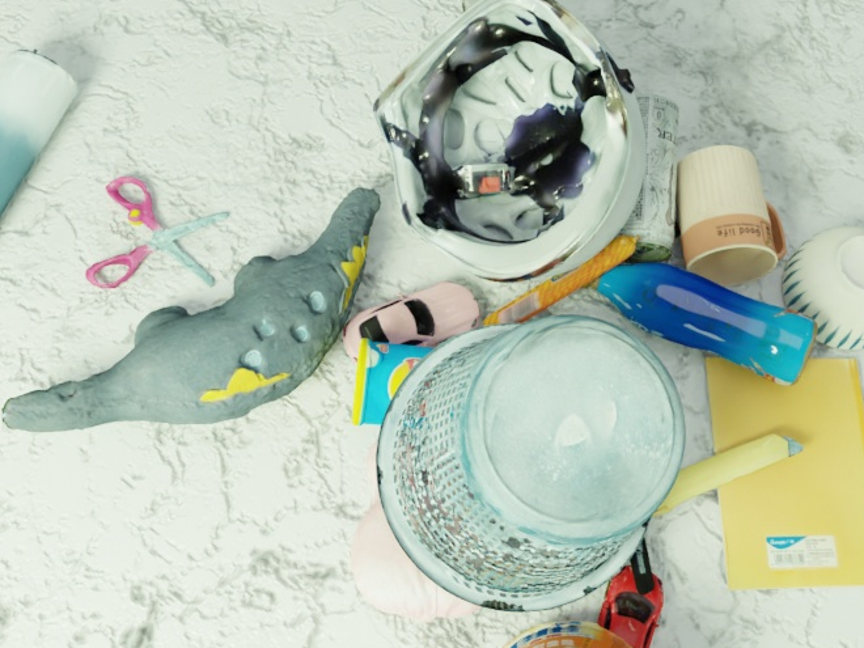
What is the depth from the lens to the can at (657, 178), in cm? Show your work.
Edge pixels: (652, 95), (647, 261)
Real size across the view ≈ 15.1 cm
Size in the image = sqrt((652 - 647)^2 + (261 - 95)^2) = 166 px
Focal length ≈ 1200 px
Distance from the camera = focal length * real size / size in the image = 1200 * 15.1 / 166 = 109.2 cm
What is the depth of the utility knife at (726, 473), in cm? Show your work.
Edge pixels: (656, 510), (801, 444)
Real size across the view ≈ 13.5 cm
Size in the image = sqrt((801 - 656)^2 + (510 - 444)^2) = 159 px
Distance from the camera = focal length * real size / size in the image = 1200 * 13.5 / 159 = 101.9 cm
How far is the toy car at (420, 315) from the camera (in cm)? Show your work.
Edge pixels: (344, 348), (476, 300)
Real size across the view ≈ 12.1 cm
Size in the image = sqrt((476 - 344)^2 + (348 - 300)^2) = 140 px
Distance from the camera = focal length * real size / size in the image = 1200 * 12.1 / 140 = 103.7 cm
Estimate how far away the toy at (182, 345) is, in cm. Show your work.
Edge pixels: (10, 429), (380, 205)
Real size across the view ≈ 35.3 cm
Size in the image = sqrt((380 - 10)^2 + (429 - 205)^2) = 433 px
Distance from the camera = focal length * real size / size in the image = 1200 * 35.3 / 433 = 97.8 cm
